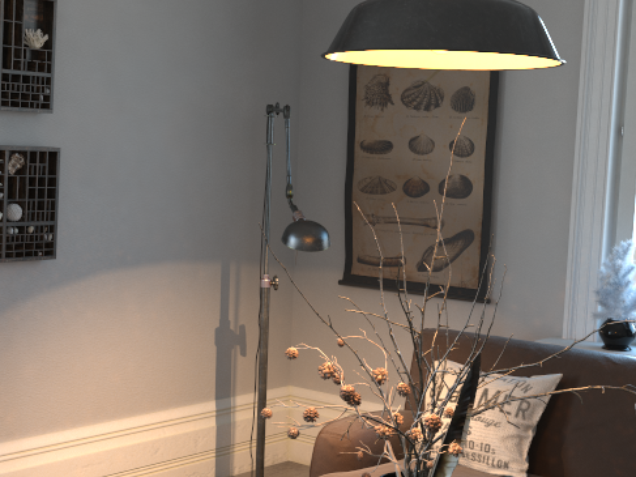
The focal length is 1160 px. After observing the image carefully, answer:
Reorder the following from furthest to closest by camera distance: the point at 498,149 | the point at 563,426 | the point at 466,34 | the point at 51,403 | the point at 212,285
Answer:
the point at 212,285 > the point at 498,149 > the point at 51,403 > the point at 563,426 > the point at 466,34

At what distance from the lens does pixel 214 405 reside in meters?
5.11

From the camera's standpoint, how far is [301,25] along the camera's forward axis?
5385 mm

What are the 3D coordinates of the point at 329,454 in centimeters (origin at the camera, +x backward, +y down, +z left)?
(-386, 73, -4)

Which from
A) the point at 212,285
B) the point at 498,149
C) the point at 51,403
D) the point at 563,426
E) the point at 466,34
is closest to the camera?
the point at 466,34

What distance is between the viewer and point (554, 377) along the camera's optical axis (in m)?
3.85

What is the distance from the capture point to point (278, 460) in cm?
543

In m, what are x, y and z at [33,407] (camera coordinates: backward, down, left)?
(-4.36, 0.64, 1.08)

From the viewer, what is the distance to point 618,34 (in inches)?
173

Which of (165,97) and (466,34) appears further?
(165,97)

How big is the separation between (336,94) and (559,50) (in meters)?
1.12

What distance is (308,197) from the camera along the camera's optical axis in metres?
5.40

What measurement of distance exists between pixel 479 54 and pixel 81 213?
7.44 ft

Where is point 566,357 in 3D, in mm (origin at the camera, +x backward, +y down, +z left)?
(-3941, 406, -847)

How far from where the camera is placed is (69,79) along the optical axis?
14.4ft

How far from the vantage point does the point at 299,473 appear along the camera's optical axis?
5265mm

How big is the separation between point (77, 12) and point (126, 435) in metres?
1.68

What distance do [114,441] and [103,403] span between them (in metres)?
0.16

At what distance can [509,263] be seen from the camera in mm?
4735

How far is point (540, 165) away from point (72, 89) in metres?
1.84

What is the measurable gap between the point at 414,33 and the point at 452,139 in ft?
8.72

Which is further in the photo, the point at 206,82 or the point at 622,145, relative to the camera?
the point at 206,82

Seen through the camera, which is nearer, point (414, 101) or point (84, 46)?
point (84, 46)
